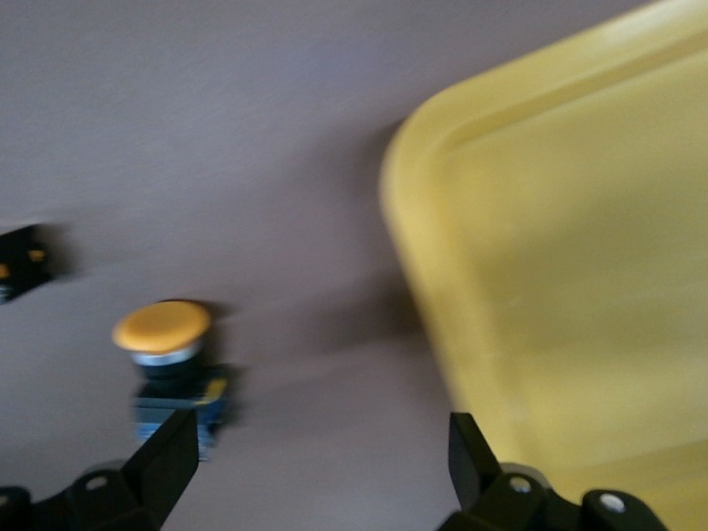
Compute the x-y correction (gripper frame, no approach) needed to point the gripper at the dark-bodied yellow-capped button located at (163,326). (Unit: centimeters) You'd move 8.0cm to the left and 2.7cm up.
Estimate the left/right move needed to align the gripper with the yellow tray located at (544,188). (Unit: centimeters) About 9.6cm to the right, I think.
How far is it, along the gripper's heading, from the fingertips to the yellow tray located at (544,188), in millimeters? The yellow tray located at (544,188): 38mm.
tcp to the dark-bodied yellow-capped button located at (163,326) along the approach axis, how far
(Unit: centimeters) The dark-bodied yellow-capped button located at (163,326): 4.0cm.
